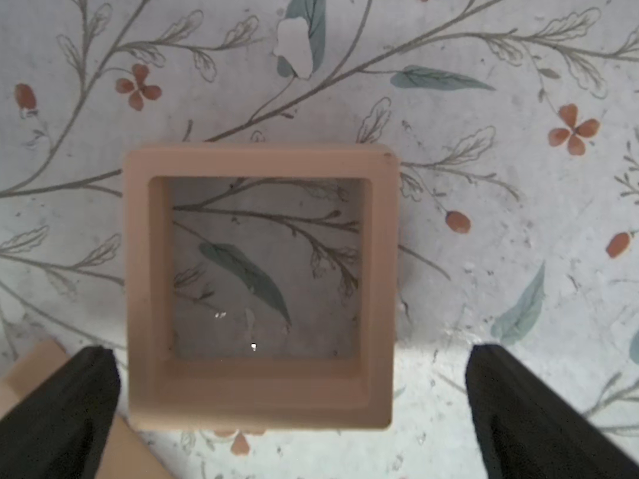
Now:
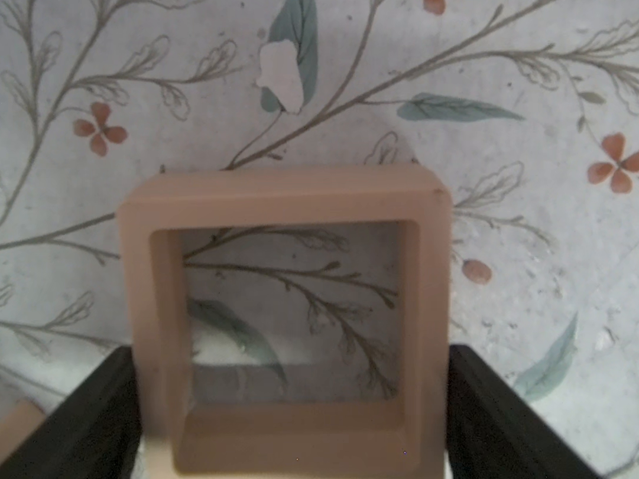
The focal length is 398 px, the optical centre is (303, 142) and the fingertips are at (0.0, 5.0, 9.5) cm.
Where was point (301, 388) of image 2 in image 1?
[303, 328]
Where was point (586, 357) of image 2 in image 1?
[553, 303]
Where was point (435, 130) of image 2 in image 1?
[422, 97]
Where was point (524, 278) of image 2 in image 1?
[498, 229]
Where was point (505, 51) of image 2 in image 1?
[478, 33]
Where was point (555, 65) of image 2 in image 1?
[519, 46]
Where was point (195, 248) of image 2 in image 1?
[215, 195]
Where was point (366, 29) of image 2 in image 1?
[366, 11]
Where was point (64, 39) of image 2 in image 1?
[113, 10]
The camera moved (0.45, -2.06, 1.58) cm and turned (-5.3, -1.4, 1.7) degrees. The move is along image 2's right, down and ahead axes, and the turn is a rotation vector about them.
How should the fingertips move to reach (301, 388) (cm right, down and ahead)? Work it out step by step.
Same point in image 1: (303, 328)
Lens distortion: small
Without the rotation = (303, 328) rotated by (5.3, 1.4, -1.7) degrees = (317, 285)
Shift in y = 285 - 388 = -103 px
Pixels from centre = 285 - 142 = 143 px
Depth = (focal length * move down - pixels from centre * move ahead) / shift = (398 * (-2.06) - 143 * 1.58) / (-103) = (-819.88 - 225.94) / (-103) = -1045.82 / (-103) = 10.2 cm
Right of the camera: about 0.0 cm
Down from the camera: about 5.9 cm
Offset = (right, down, depth) - fingertips = (0.0, 5.9, 10.2) - (0.0, 5.0, 9.5) = (0.0, 0.9, 0.7) cm
Is that point where the fingertips would close? maybe
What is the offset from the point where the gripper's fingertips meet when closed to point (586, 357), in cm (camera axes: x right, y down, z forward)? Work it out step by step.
Same point in image 1: (553, 303)
Lens distortion: small
Without the rotation = (553, 303) rotated by (5.3, 1.4, -1.7) degrees = (563, 256)
Shift in y = 256 - 357 = -101 px
Pixels from centre = 256 - 142 = 114 px
Depth = (focal length * move down - pixels from centre * move ahead) / shift = (398 * (-2.06) - 114 * 1.58) / (-101) = (-819.88 - 180.12) / (-101) = -1000 / (-101) = 9.9 cm
Right of the camera: about 7.1 cm
Down from the camera: about 5.0 cm
Offset = (right, down, depth) - fingertips = (7.1, 5.0, 9.9) - (0.0, 5.0, 9.5) = (7.1, 0.0, 0.4) cm
Is that point where the fingertips would close? no
